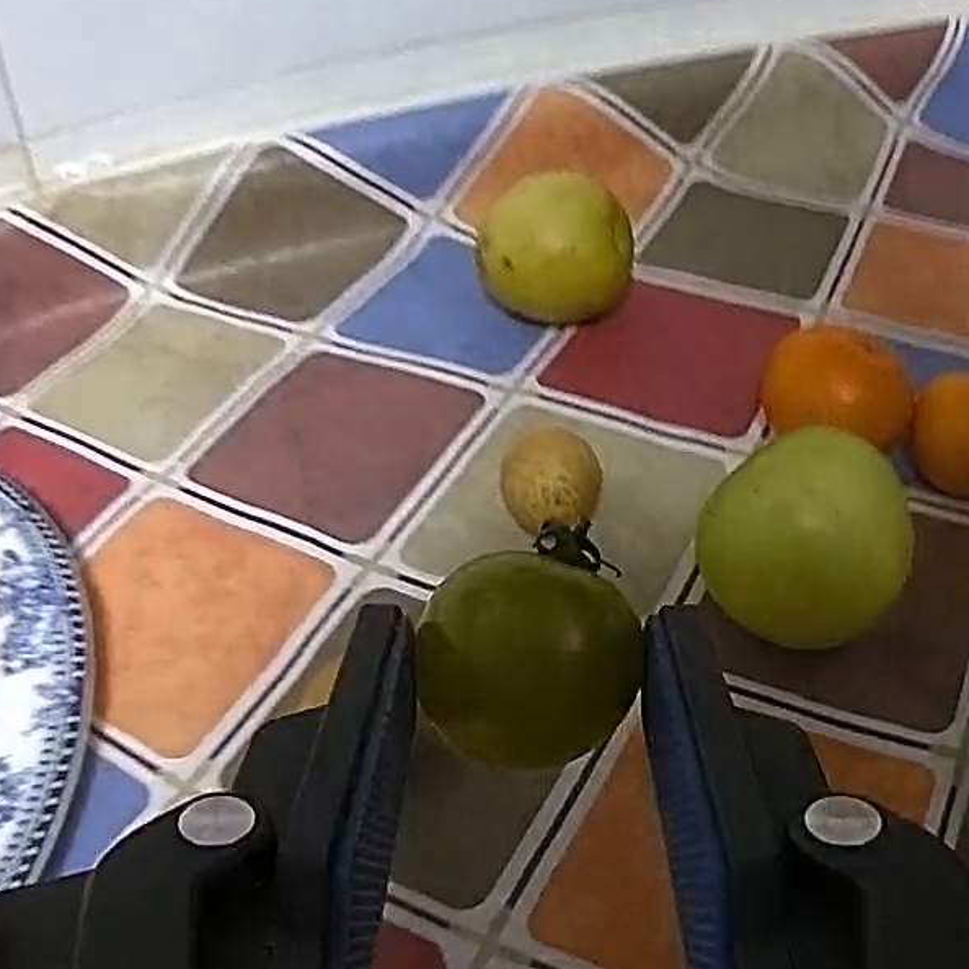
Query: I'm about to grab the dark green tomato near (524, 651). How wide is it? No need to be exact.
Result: approximately 27 millimetres
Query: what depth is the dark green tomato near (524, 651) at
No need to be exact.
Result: approximately 112 millimetres
